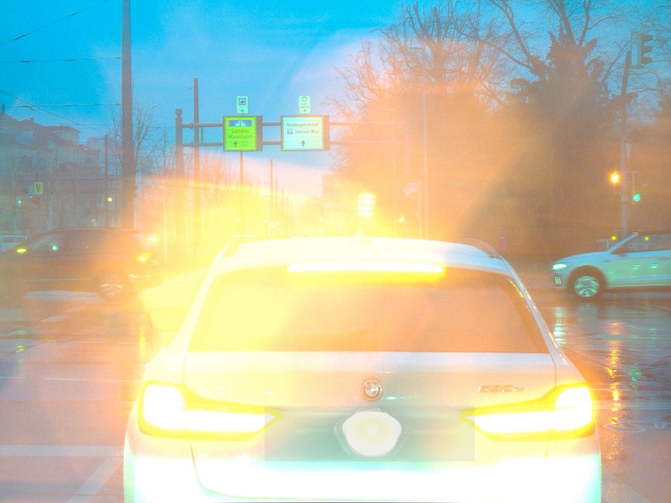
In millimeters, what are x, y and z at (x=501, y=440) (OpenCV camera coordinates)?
(565, 640, 4891)

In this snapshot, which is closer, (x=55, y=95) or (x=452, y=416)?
(x=452, y=416)

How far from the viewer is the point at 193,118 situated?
69239 millimetres

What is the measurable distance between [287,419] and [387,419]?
34 cm

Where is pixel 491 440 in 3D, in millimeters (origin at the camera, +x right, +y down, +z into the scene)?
(528, 639, 4885)

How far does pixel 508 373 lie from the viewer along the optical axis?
4926mm

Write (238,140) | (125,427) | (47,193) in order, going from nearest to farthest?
(125,427) < (47,193) < (238,140)

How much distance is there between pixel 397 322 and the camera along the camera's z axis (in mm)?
4888

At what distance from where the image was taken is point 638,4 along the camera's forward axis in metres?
16.6

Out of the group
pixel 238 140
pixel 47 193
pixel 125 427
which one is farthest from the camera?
pixel 238 140

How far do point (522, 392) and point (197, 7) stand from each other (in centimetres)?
6508

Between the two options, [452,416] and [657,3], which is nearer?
[452,416]

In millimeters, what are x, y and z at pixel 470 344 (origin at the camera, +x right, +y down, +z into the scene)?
(457, 314, 4874)

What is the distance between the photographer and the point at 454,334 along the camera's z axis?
491 cm

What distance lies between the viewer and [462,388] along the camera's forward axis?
4.86 m

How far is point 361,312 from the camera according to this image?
4.94 meters

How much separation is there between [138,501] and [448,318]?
122 centimetres

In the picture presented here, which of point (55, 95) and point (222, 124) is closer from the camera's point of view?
point (55, 95)

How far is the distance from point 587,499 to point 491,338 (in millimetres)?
631

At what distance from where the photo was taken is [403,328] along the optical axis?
4914mm

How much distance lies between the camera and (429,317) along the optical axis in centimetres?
489

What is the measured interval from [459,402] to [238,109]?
213 feet

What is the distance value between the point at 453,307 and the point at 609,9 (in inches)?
489
